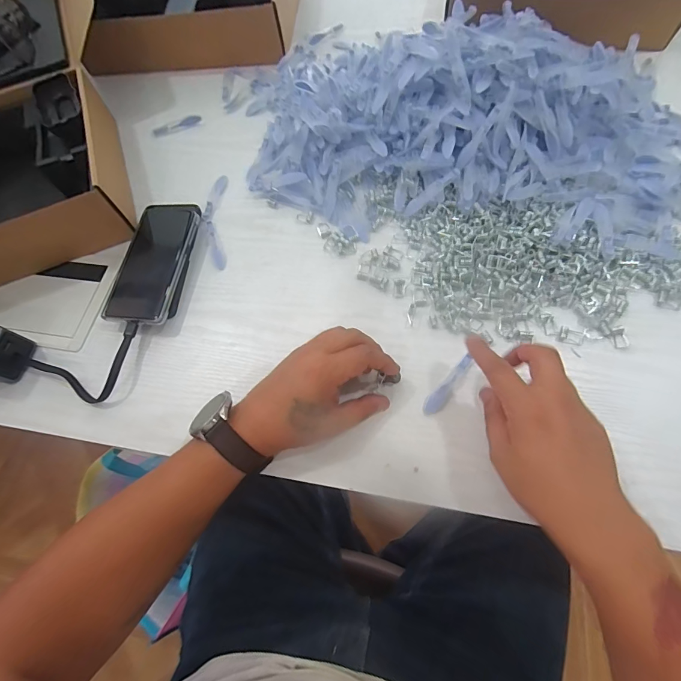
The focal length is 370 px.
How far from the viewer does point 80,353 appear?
16.84 inches

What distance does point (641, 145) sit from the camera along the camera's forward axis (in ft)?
1.460

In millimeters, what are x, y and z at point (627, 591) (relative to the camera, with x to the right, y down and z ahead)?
(185, 162, 240)

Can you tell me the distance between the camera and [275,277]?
1.455 ft

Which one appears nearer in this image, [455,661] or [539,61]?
[455,661]

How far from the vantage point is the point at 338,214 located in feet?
1.544

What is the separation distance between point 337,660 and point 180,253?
18.83 inches

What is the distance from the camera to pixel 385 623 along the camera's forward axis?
42.9 cm

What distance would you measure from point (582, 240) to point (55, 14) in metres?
0.860

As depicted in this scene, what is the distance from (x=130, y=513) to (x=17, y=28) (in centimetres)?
69.9

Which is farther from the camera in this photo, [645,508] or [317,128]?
[317,128]

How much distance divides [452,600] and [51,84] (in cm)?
85.5

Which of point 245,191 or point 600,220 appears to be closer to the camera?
point 600,220

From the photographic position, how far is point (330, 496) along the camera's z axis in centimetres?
57.7

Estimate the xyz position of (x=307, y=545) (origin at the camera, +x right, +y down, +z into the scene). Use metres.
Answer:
(-0.041, 0.254, 0.461)

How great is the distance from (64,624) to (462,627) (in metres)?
0.394

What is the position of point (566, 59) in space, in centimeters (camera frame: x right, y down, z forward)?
(27.5, -34.1, 45.1)

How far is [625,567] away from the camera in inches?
9.57

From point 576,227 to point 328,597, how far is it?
0.507 meters

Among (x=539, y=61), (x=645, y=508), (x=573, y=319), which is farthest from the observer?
(x=539, y=61)

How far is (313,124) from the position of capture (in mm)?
493

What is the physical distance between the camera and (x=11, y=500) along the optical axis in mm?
1071

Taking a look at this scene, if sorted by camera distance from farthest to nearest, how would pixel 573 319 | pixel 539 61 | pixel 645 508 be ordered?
1. pixel 539 61
2. pixel 573 319
3. pixel 645 508
